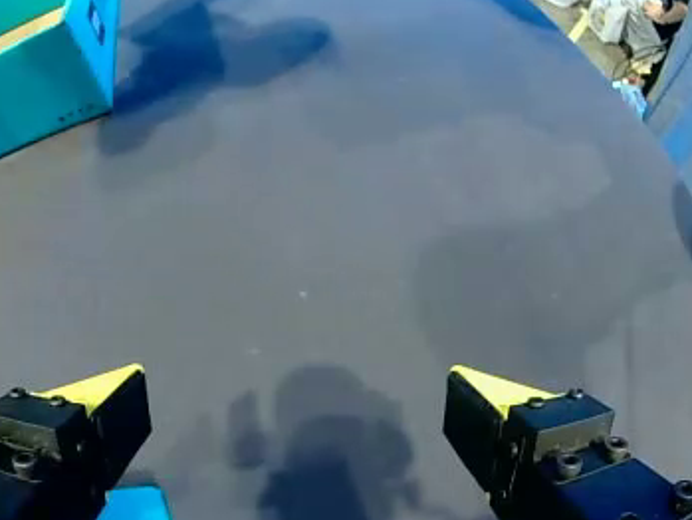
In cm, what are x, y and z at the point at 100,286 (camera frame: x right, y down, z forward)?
(-22.1, 2.9, 33.3)

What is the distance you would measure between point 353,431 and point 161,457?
15.0 centimetres

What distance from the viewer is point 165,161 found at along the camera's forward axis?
39.1cm

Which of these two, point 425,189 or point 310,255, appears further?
point 425,189

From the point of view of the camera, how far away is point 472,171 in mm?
395

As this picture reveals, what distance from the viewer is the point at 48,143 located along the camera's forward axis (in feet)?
1.311

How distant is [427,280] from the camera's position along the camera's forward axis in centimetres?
34.8

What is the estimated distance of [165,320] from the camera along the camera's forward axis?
326 millimetres

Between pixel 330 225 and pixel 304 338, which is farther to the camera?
pixel 330 225

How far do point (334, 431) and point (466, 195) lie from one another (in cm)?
24.0

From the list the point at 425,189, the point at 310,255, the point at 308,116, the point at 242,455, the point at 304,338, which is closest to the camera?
the point at 242,455

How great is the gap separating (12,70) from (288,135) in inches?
12.41

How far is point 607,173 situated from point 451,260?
0.231 metres

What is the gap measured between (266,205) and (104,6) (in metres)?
0.398

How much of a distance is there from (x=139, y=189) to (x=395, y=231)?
0.251 m

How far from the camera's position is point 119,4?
0.521 m

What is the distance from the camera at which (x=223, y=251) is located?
1.160ft

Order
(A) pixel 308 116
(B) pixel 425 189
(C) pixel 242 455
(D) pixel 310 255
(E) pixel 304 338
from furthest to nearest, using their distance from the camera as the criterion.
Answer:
(A) pixel 308 116, (B) pixel 425 189, (D) pixel 310 255, (E) pixel 304 338, (C) pixel 242 455

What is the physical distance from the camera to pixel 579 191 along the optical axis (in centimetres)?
39.0

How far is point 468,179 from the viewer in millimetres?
390

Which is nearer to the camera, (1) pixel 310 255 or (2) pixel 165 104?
(1) pixel 310 255

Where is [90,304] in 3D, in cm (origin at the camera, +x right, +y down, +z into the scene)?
(-22.7, 4.6, 32.6)

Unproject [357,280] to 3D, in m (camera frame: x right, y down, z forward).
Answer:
(0.010, 0.017, 0.347)
